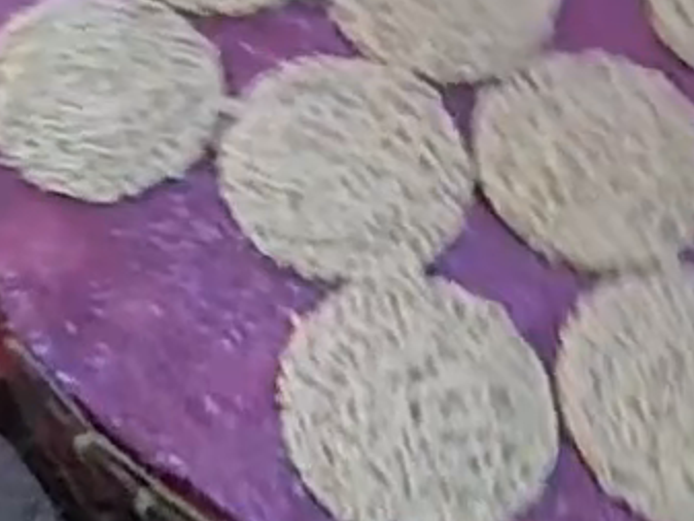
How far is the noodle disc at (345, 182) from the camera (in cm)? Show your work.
Endpoints: (217, 168), (473, 168)
Real size ≈ 8.5 cm
Apparent size = 473 − 217 = 256 px
Focal length ≈ 1300 px
Depth = focal length × real size ÷ apparent size = 1300 × 8.5 ÷ 256 = 43.2 cm
